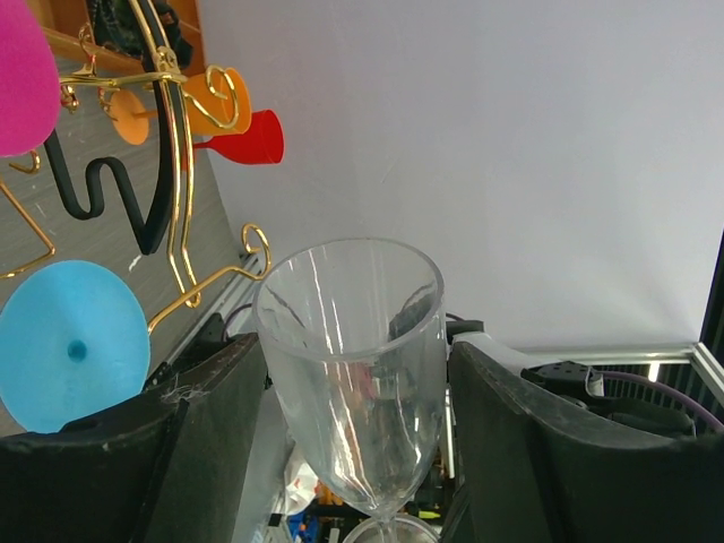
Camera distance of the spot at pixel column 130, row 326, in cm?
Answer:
I'd estimate 21.6 centimetres.
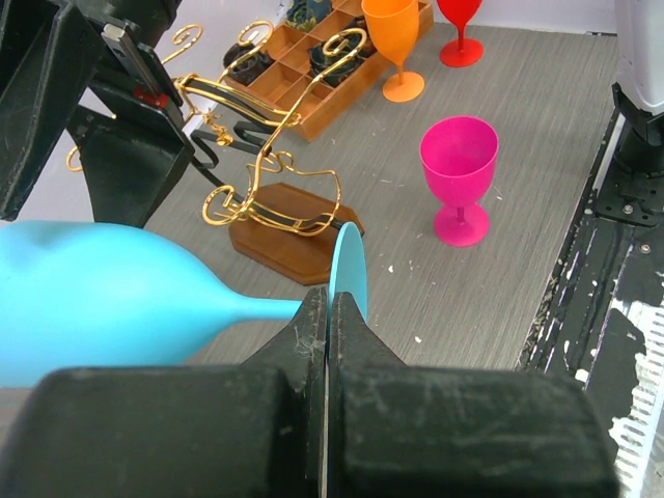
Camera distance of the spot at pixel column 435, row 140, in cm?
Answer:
I'd estimate 46.3 centimetres.
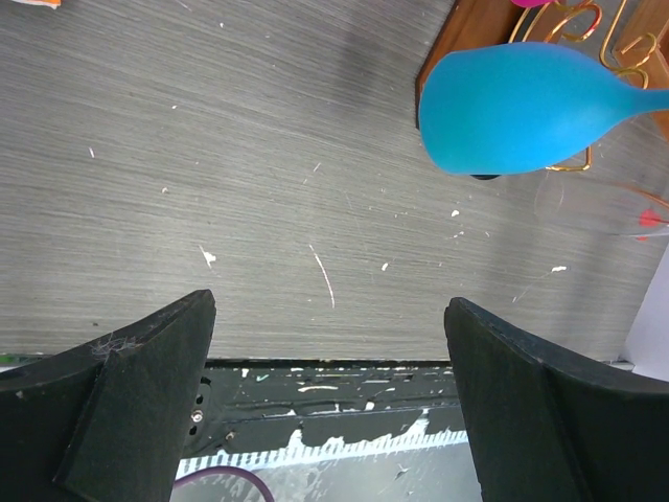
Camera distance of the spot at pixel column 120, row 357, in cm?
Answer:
I'd estimate 8.5 centimetres.
